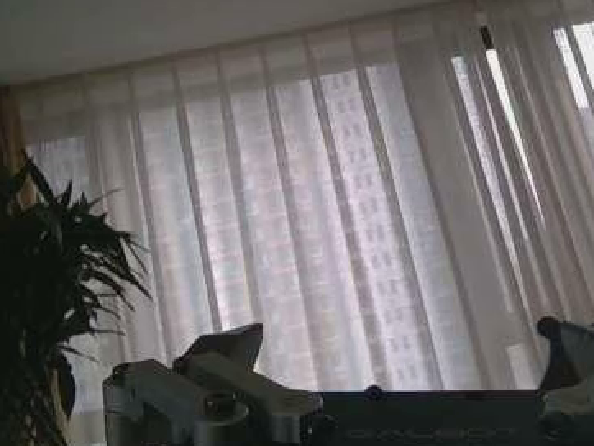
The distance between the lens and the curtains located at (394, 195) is 8.4 feet.
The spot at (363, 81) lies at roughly 8.7 feet from the camera.
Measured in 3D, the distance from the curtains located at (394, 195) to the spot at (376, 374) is 2.3 feet.
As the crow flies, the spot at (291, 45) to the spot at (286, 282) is 3.3 feet.
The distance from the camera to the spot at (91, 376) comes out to 8.5 feet.
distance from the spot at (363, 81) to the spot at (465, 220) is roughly 2.4 feet
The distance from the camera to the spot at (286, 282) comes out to 8.3 feet.
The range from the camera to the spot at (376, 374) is 7.9 feet.
